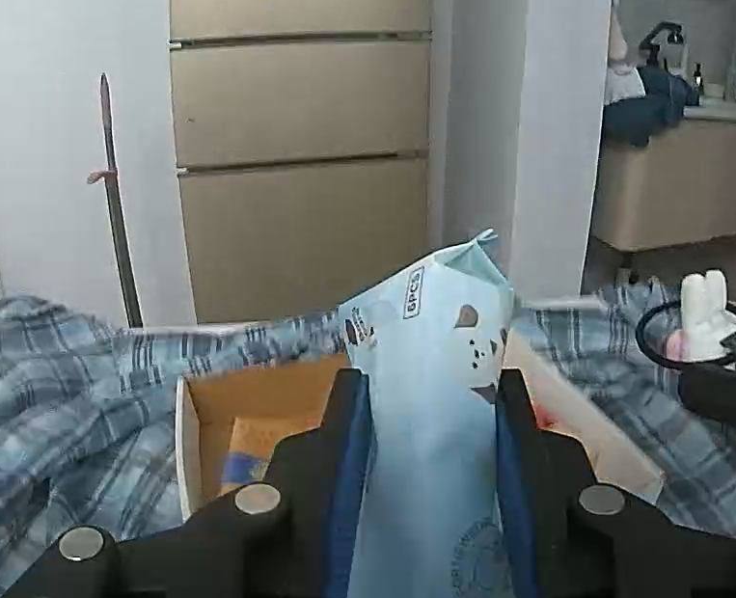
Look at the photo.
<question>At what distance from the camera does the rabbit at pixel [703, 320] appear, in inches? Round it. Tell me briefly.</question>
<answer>Close to 8 inches.</answer>
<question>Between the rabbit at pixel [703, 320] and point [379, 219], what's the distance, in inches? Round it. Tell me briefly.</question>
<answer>Best guess: 42 inches.</answer>
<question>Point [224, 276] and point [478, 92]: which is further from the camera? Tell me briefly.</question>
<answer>I think point [478, 92].</answer>
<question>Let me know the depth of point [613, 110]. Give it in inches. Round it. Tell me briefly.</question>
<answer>Its depth is about 55 inches.</answer>
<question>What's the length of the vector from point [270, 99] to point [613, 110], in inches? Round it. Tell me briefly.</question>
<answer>About 35 inches.</answer>
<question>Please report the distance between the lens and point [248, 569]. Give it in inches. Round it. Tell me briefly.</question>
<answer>Approximately 3 inches.</answer>
